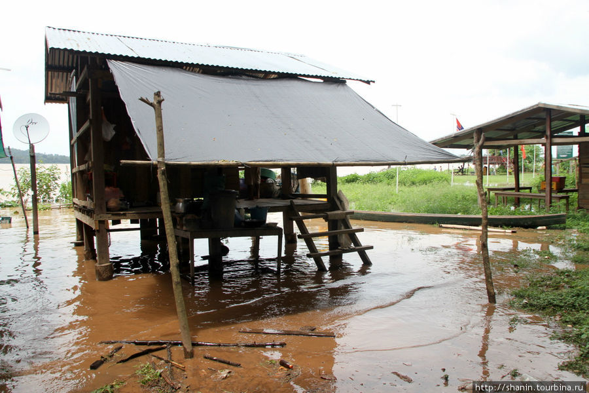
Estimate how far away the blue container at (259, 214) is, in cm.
769.5
